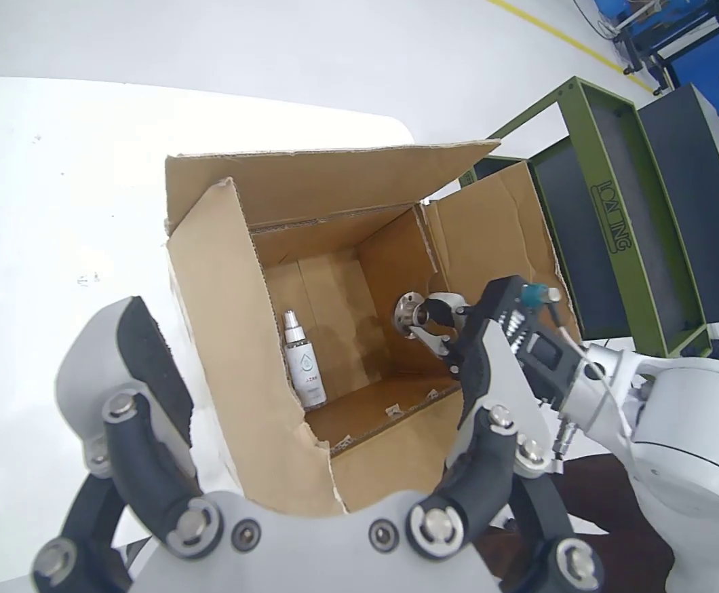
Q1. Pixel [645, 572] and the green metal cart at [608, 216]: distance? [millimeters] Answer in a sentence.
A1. The straight-line distance between pixel [645, 572] and the green metal cart at [608, 216] is 732mm.

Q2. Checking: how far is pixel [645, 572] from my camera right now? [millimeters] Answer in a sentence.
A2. The distance from the camera to pixel [645, 572] comes out to 606mm.

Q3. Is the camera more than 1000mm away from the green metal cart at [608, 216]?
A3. No.

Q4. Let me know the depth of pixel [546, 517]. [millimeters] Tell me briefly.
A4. Measured from the camera, pixel [546, 517] is 78mm away.

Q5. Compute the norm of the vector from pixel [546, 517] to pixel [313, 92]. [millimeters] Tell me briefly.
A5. Taking depth into account, pixel [546, 517] and pixel [313, 92] are 1656mm apart.

